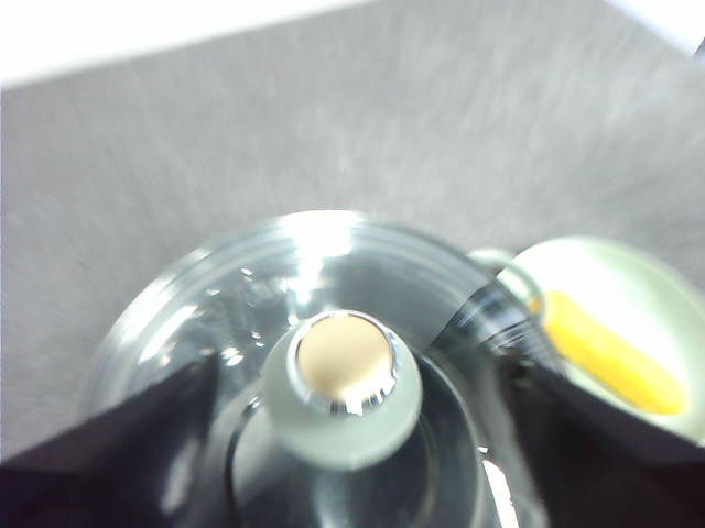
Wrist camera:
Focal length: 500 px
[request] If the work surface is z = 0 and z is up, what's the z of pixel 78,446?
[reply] 31.4 centimeters.
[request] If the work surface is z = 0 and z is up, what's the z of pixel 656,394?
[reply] 2.9 centimeters.
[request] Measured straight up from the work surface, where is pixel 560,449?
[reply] 30.3 centimeters.
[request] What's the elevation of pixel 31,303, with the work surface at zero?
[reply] 0.0 centimeters.
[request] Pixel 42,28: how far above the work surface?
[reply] 6.4 centimeters.
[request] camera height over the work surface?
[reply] 38.5 centimeters.
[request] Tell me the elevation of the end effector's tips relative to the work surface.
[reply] 26.1 centimeters.
